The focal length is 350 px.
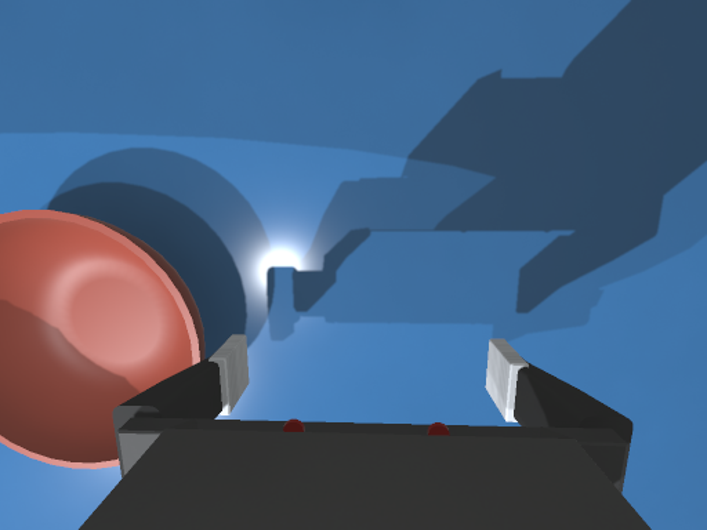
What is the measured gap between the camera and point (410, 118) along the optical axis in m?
0.15

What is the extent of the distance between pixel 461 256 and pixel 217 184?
0.12 m

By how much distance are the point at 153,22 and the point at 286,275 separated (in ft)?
0.39

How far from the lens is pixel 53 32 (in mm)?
147

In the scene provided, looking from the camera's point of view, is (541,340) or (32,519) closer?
(541,340)

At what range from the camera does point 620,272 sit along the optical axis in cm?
16.1

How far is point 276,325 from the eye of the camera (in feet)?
0.56

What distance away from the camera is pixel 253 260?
16.5 centimetres

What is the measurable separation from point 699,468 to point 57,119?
13.76 inches

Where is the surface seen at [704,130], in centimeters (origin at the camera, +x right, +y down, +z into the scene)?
(14.6, -5.6, 14.7)

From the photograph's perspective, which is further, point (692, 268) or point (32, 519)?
point (32, 519)

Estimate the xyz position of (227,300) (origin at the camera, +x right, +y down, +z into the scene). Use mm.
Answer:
(-60, 17, 169)

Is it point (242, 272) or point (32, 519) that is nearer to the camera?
point (242, 272)

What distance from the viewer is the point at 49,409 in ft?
0.54

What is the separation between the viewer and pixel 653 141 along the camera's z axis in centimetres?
14.9

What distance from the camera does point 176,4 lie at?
0.14 meters

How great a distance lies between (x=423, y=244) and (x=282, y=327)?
0.08m
